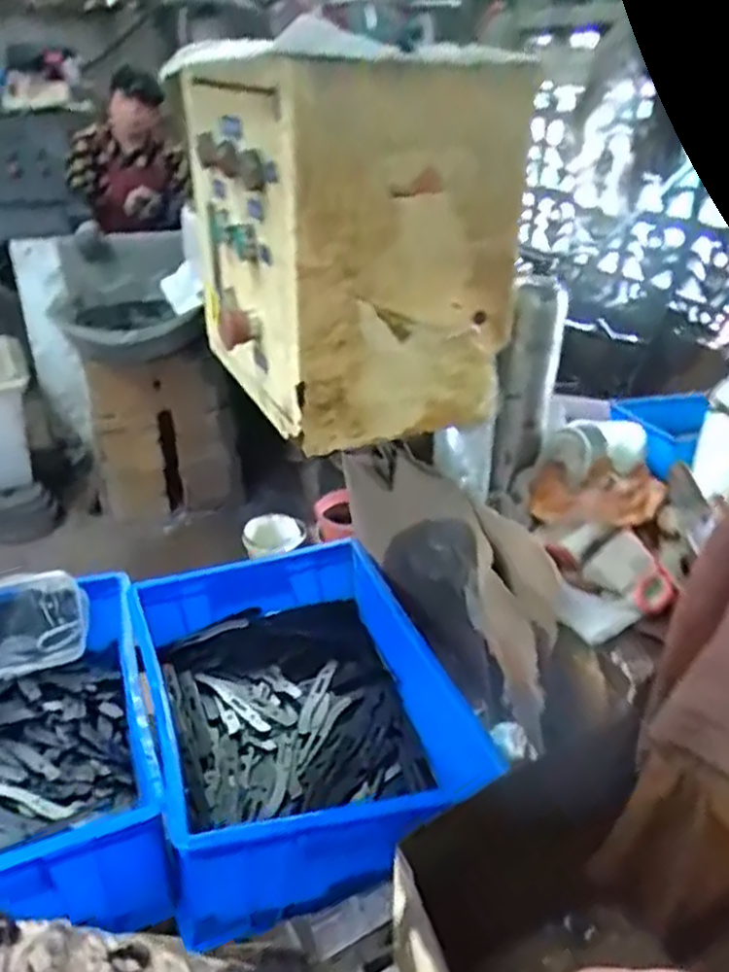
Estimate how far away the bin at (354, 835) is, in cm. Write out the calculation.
Opposite edges: (247, 560), (318, 907)
True size ≈ 39.8 cm
Size in pixels = √((318 - 247)² + (907 - 560)²) = 354 px
Focal length ≈ 720 px
Distance from the camera = focal length · true size / size in pixels = 720 · 39.8 / 354 = 80.9 cm
